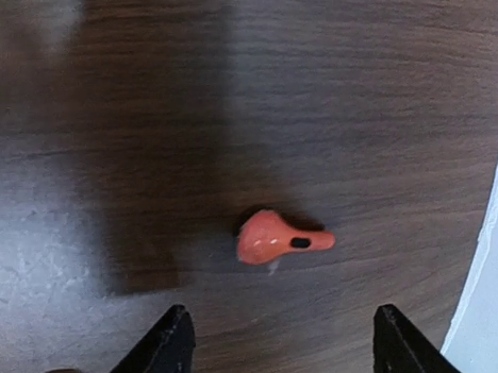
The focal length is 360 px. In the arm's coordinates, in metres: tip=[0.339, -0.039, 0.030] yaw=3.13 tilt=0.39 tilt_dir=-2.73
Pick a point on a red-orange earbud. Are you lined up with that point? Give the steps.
Red-orange earbud: at (284, 239)
Spot straight below the gripper: (257, 279)
Error right in the picture ≈ 0.006 m
Error up in the picture ≈ 0.020 m
Picture right, in the arm's axes = (cos(yaw), sin(yaw)) = (cos(3.13), sin(3.13)) = (-1.000, 0.012)
Picture up, in the arm's axes = (-sin(yaw), cos(yaw)) = (-0.012, -1.000)
Move = error right × picture right + error up × picture up = 0.006 × (-1.000, 0.012) + 0.020 × (-0.012, -1.000) = (-0.006, -0.020) m
New position = tip + move = (0.339, -0.039) + (-0.006, -0.020) = (0.333, -0.059) m
Length of the move = √((-0.006)² + (-0.020)²) = 0.021 m
Lined up (within 0.02 m)? 0.021 ≥ 0.02, so no
